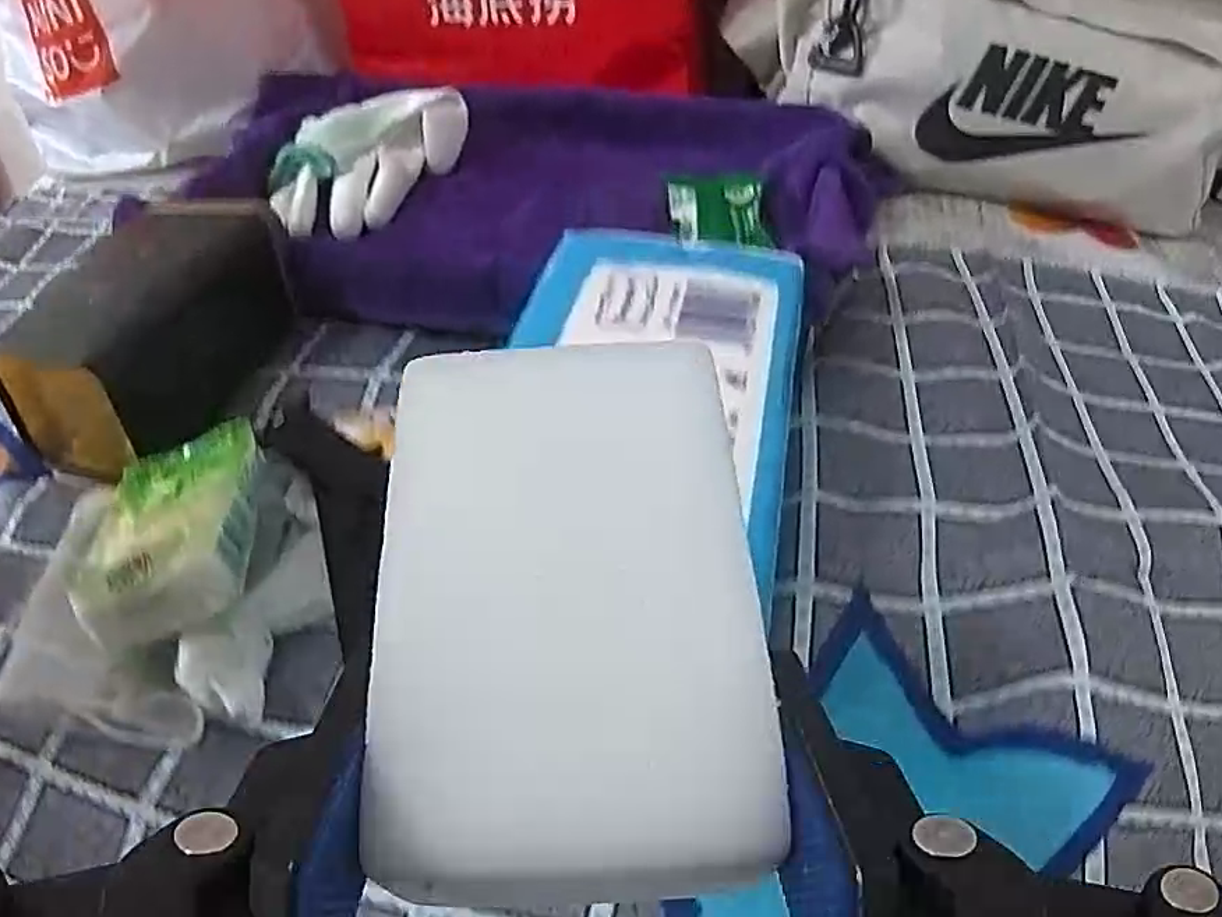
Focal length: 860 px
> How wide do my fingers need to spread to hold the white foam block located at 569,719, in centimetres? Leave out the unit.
5.2
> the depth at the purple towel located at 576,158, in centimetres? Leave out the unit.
47.8
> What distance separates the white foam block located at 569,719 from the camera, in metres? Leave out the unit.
0.103
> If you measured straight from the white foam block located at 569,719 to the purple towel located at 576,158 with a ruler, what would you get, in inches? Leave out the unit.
16.8
